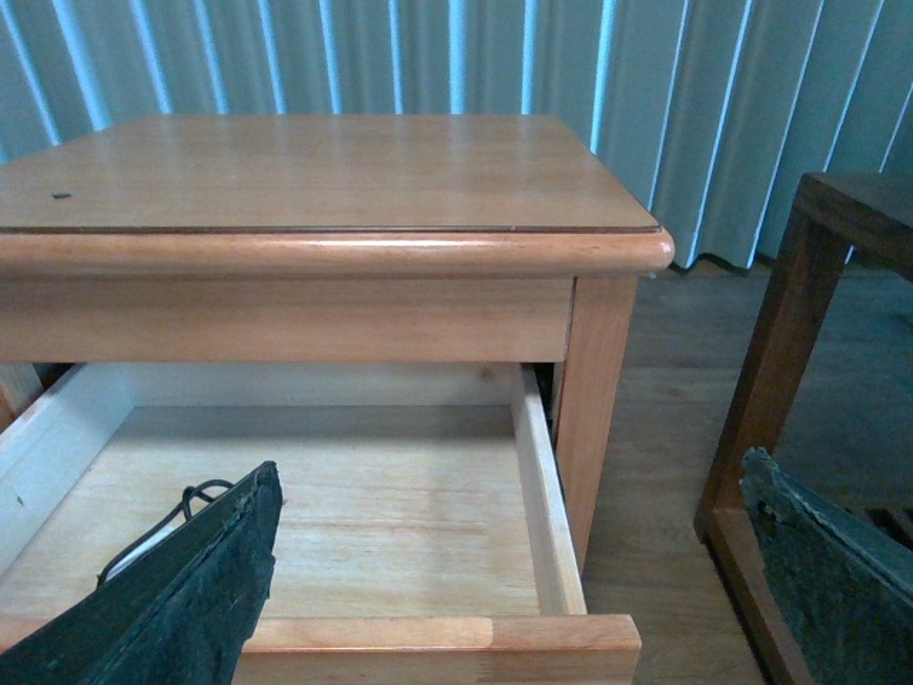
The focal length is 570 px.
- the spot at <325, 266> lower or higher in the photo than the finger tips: Higher.
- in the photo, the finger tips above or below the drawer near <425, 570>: Above.
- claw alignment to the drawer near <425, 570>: Left: 2.9 cm, down: 23.5 cm.
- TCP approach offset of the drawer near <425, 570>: 16.8 cm.
